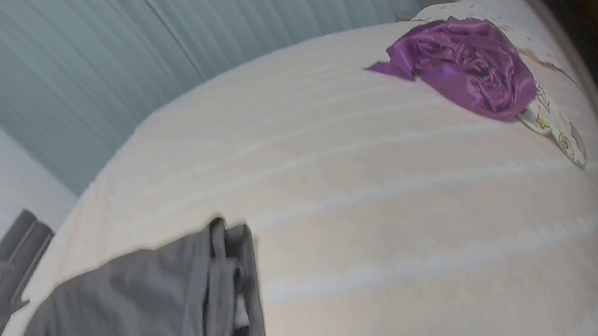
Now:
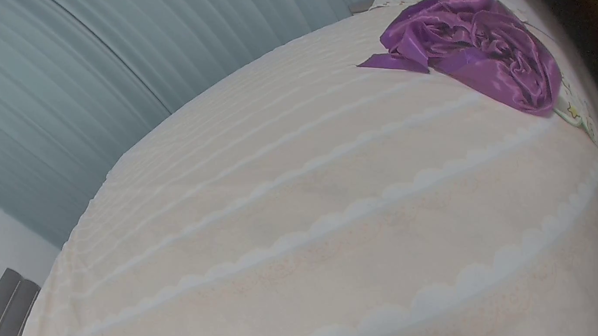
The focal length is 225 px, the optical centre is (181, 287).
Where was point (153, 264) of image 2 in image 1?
[173, 189]
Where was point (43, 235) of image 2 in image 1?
[62, 182]
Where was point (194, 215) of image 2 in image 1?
[208, 160]
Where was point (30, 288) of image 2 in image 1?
[43, 231]
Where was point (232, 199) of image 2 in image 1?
[235, 151]
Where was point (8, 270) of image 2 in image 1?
[24, 210]
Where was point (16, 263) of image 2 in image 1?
[33, 204]
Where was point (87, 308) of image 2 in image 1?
[115, 220]
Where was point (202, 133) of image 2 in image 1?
[227, 104]
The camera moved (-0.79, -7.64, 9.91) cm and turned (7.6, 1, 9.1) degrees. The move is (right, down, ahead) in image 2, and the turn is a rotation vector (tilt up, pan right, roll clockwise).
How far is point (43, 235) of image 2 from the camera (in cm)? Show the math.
In image 1: (62, 182)
Lens distortion: too large to triangulate
Estimated depth ≈ 197.9 cm
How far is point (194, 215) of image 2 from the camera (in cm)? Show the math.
In image 1: (208, 160)
Lens distortion: too large to triangulate
Estimated depth ≈ 24.7 cm
